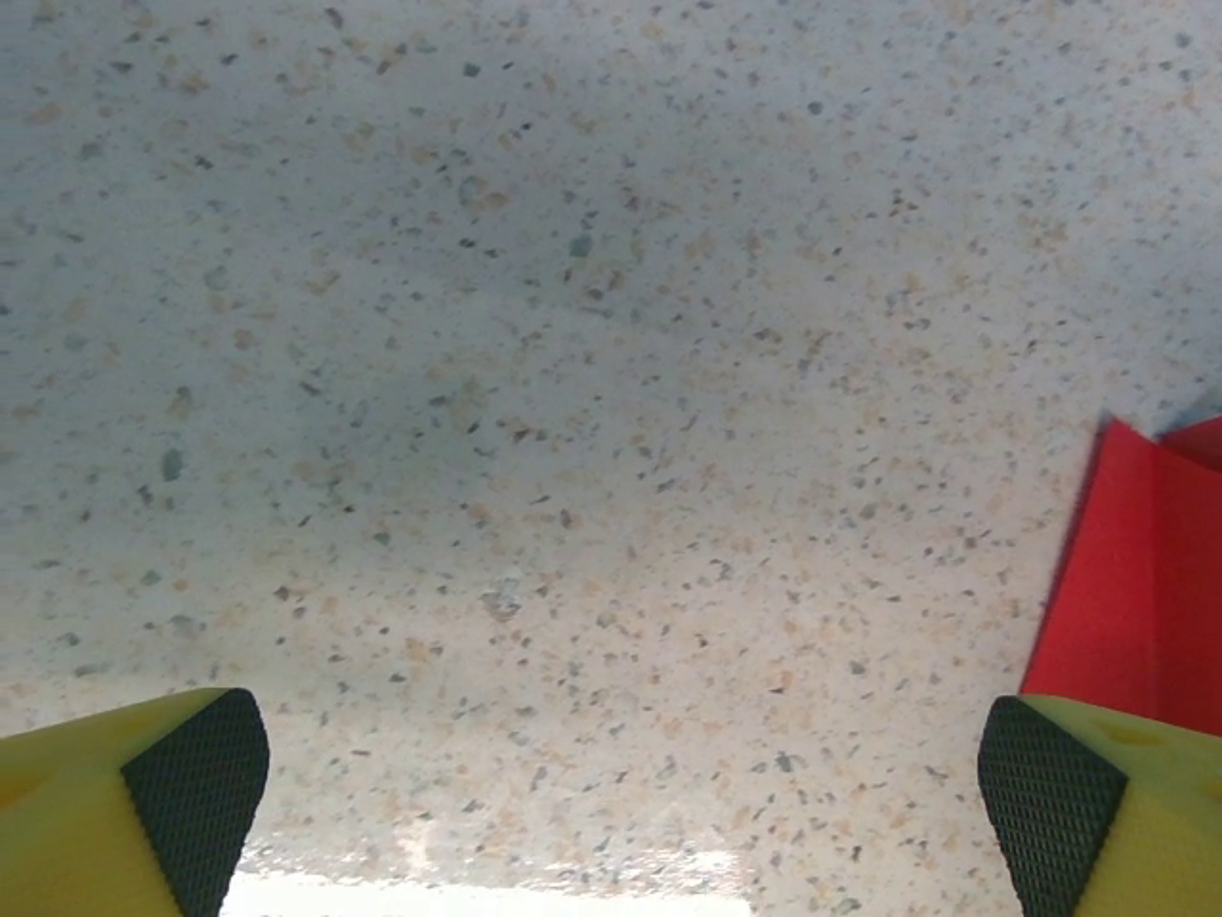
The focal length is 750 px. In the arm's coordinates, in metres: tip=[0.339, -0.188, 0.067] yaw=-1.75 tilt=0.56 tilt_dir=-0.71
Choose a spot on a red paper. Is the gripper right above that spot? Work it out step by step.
Red paper: pixel (1131, 639)
Going straight down, the gripper lands at: (535, 632)
Offset right in the image ≈ 0.153 m
Offset up in the image ≈ -0.011 m
Image right, in the arm's axes = (cos(yaw), sin(yaw)) = (cos(-1.75), sin(-1.75)) = (-0.178, -0.984)
Image up, in the arm's axes = (-sin(yaw), cos(yaw)) = (0.984, -0.178)
Move = offset right × image right + offset up × image up = 0.153 × (-0.178, -0.984) + (-0.011) × (0.984, -0.178) = (-0.038, -0.149) m
New position = tip + move = (0.339, -0.188) + (-0.038, -0.149) = (0.301, -0.337) m
Length of the move = √((-0.038)² + (-0.149)²) = 0.154 m
Lined up (within 0.02 m)? 0.154 ≥ 0.02, so no
